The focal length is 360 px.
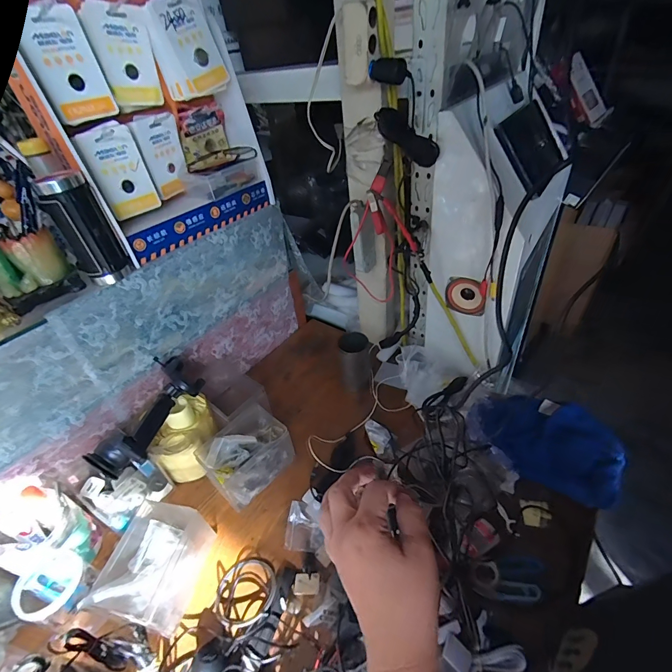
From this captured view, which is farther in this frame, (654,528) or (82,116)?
(654,528)

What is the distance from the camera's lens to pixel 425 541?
0.252 meters

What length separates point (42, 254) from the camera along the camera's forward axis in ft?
1.709

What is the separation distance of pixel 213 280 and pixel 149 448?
12.51 inches

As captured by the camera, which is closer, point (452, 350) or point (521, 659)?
point (521, 659)

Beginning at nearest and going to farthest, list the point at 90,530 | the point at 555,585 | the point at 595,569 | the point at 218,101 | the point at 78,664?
the point at 78,664, the point at 555,585, the point at 90,530, the point at 218,101, the point at 595,569

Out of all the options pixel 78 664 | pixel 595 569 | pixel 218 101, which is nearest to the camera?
pixel 78 664

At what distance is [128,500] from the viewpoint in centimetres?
57.7

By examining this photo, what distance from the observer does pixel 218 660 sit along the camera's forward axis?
1.455ft

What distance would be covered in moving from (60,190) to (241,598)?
0.614 m

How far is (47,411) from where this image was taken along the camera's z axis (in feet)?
1.761

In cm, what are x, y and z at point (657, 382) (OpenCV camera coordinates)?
(143.5, 20.7, 161.7)

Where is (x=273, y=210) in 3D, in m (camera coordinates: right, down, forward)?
(-0.133, -0.266, 0.768)

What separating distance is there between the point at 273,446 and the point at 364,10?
0.647 m

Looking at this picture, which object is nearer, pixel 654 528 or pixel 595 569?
pixel 595 569

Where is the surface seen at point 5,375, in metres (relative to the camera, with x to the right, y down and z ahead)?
(-0.443, 0.054, 0.485)

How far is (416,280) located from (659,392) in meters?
1.566

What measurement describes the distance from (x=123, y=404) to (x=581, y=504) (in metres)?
0.754

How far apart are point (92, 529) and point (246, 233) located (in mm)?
572

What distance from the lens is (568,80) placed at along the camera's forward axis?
3.862 ft

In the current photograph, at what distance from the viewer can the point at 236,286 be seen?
752mm

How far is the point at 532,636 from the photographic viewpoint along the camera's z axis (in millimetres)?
441

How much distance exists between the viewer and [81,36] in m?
0.502
